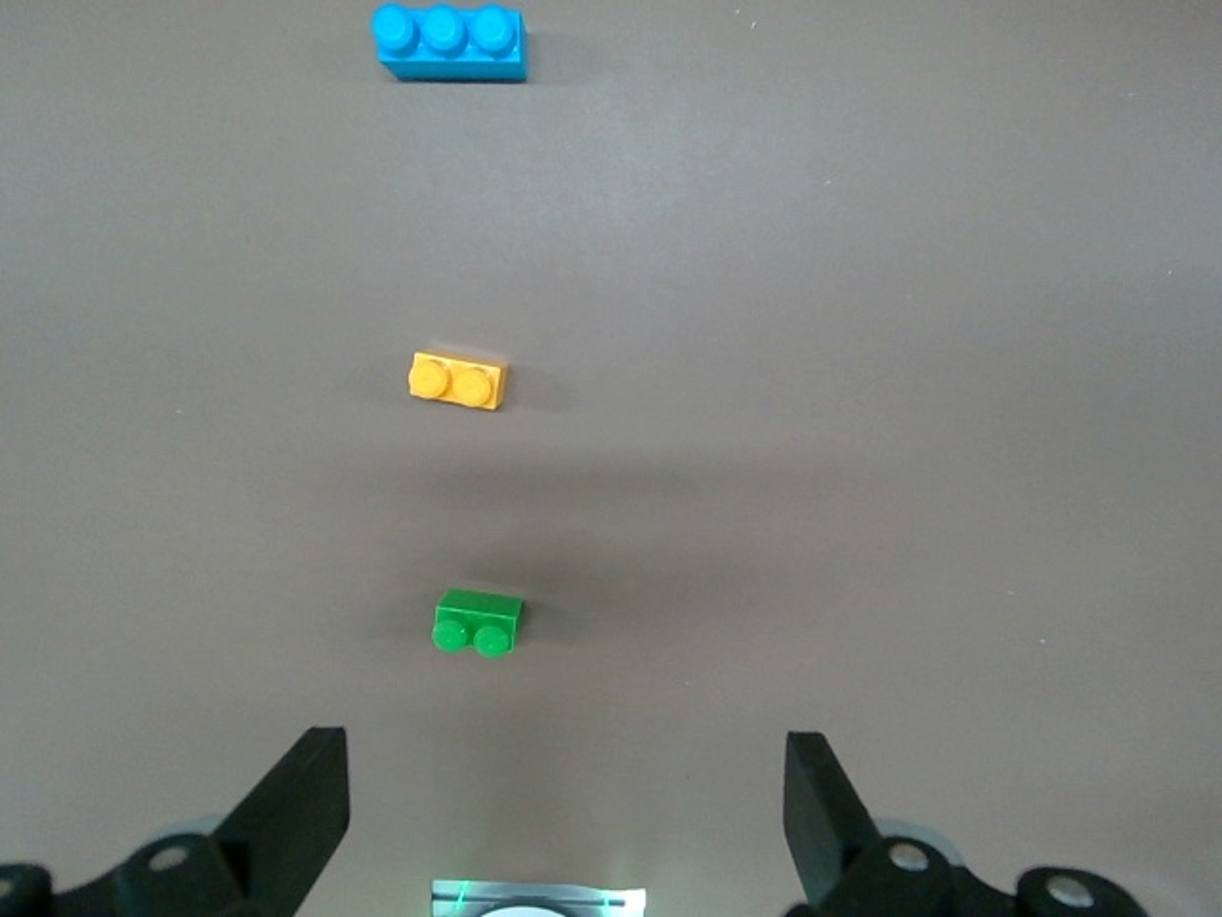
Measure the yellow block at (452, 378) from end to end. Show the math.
Actual span ~ 6.9 cm
Opposite edges: (409, 372), (505, 387)
Span in pixels = sqrt((505 - 409)**2 + (387 - 372)**2) = 97 px
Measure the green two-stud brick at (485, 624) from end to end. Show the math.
Actual span ~ 6.1 cm
Opposite edges: (436, 618), (515, 628)
Span in pixels = sqrt((515 - 436)**2 + (628 - 618)**2) = 80 px
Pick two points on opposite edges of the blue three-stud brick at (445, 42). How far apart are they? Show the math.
Actual span ~ 9.6 cm
Opposite edges: (377, 42), (526, 42)
Span in pixels = 526 - 377 = 149 px
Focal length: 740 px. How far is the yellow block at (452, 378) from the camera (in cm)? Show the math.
Distance from the camera = focal length * actual span / span in pixels = 740 * 6.9 / 97 = 52.6 cm
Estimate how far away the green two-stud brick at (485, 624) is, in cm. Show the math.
Distance from the camera = focal length * actual span / span in pixels = 740 * 6.1 / 80 = 56.4 cm
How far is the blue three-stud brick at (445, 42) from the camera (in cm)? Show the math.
Distance from the camera = focal length * actual span / span in pixels = 740 * 9.6 / 149 = 47.7 cm
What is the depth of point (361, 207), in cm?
54.1
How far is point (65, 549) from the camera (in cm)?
60.2
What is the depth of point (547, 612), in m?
0.62
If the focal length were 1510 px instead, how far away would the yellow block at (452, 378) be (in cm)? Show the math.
Distance from the camera = focal length * actual span / span in pixels = 1510 * 6.9 / 97 = 107.4 cm
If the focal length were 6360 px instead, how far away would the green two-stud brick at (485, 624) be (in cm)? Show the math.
Distance from the camera = focal length * actual span / span in pixels = 6360 * 6.1 / 80 = 484.9 cm
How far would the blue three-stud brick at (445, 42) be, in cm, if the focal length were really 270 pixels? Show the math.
Distance from the camera = focal length * actual span / span in pixels = 270 * 9.6 / 149 = 17.4 cm
